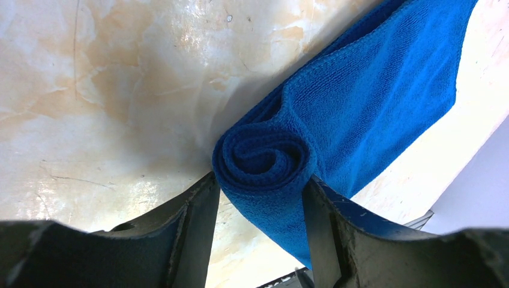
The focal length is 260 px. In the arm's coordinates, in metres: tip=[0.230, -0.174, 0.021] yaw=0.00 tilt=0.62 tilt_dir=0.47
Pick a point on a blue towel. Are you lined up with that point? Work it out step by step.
Blue towel: pixel (333, 125)
Spot straight below the gripper: (258, 177)
Offset right in the image ~ 0.056 m
Offset up in the image ~ 0.017 m
Image right, in the arm's axes = (cos(yaw), sin(yaw)) = (cos(0.00), sin(0.00)) = (1.000, 0.000)
Image up, in the arm's axes = (-sin(yaw), cos(yaw)) = (0.000, 1.000)
Move = offset right * image right + offset up * image up = 0.056 * (1.000, 0.000) + 0.017 * (0.000, 1.000) = (0.056, 0.017) m
Target = tip + move = (0.230, -0.174) + (0.056, 0.017) = (0.286, -0.157) m
Length of the move = sqrt(0.056**2 + 0.017**2) = 0.059 m
Lined up (within 0.02 m)? 0.059 >= 0.02, so no
